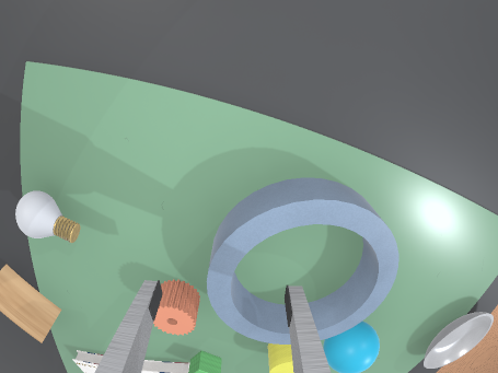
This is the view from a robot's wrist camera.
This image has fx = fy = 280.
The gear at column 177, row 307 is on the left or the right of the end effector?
left
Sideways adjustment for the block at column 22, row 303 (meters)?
left by 0.162
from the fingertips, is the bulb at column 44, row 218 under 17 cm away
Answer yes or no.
yes
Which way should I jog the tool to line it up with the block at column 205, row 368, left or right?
left
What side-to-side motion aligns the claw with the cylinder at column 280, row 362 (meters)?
right by 0.034
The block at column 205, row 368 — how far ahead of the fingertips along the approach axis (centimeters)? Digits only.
0.9
